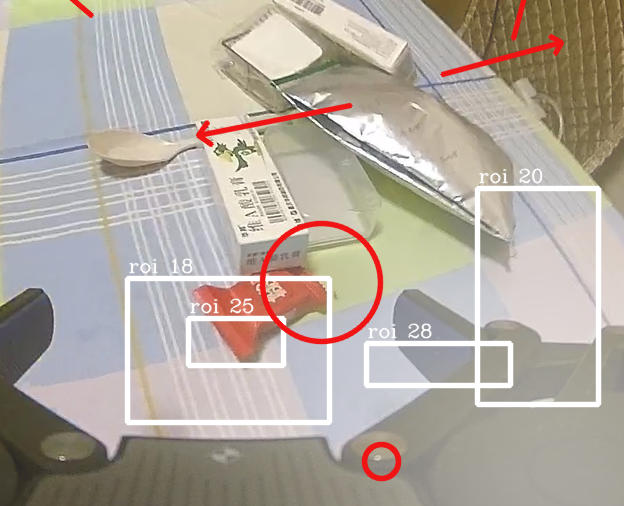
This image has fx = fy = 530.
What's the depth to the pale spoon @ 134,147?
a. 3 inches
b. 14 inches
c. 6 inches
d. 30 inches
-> b
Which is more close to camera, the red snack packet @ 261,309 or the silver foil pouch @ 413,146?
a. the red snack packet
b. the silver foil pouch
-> a
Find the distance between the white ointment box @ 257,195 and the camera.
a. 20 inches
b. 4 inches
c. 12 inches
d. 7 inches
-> c
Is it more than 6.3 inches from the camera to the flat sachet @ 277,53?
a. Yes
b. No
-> a
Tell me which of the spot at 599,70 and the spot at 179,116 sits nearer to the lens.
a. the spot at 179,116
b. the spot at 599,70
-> a
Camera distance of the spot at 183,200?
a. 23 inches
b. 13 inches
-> b
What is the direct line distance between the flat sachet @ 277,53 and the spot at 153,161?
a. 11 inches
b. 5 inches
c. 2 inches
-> b
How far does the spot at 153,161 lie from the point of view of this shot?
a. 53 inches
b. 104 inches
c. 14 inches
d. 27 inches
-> c
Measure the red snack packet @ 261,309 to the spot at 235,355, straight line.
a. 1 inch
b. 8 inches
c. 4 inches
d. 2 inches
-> a
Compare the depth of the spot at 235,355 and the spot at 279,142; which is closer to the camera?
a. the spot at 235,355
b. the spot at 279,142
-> a
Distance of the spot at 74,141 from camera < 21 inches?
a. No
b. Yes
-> b
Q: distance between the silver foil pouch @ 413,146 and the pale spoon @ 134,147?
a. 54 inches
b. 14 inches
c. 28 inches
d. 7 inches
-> d
